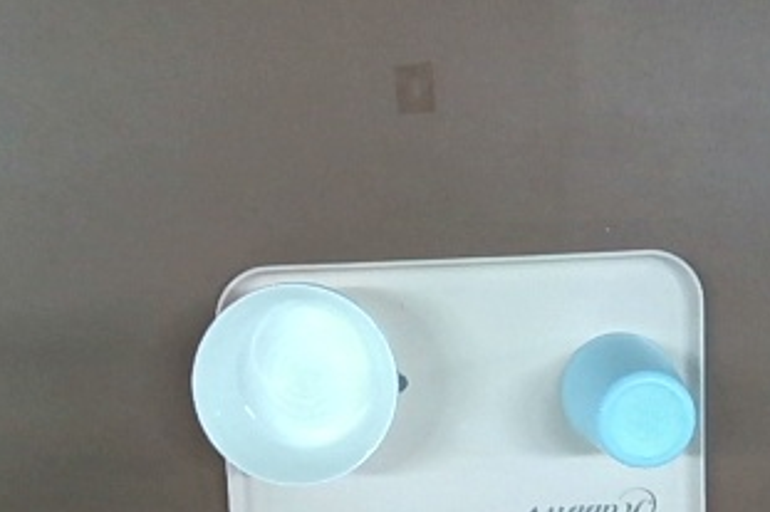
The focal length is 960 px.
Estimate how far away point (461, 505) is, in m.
0.63
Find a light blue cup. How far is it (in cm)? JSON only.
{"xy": [627, 396], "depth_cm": 52.0}
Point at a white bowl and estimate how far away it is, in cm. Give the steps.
Position in the image: (295, 372)
Opposite edges: (191, 384), (397, 384)
Span in pixels = 397 - 191 = 206 px
Actual span ≈ 12.2 cm
Depth = focal length · actual span / span in pixels = 960 · 12.2 / 206 = 56.9 cm
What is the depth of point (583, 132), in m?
0.60
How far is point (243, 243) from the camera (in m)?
0.60
